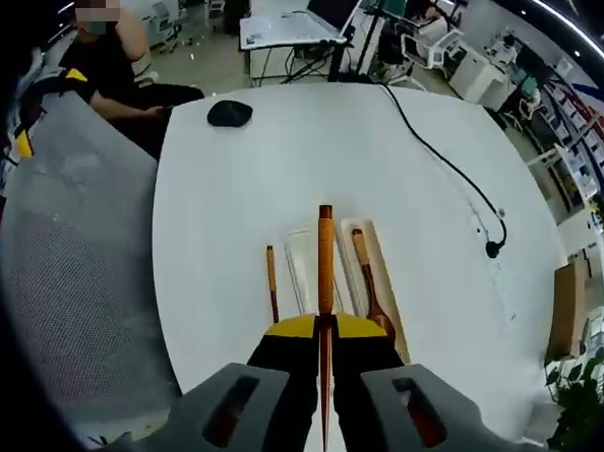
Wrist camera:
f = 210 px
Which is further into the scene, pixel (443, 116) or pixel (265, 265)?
pixel (443, 116)
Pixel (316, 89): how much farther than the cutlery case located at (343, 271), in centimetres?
18.1
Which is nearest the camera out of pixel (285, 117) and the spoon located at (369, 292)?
spoon located at (369, 292)
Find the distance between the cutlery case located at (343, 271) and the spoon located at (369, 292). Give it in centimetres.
4.7
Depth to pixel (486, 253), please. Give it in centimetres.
31.2
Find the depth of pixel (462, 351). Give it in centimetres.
23.7
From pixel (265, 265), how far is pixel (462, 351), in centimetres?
35.3
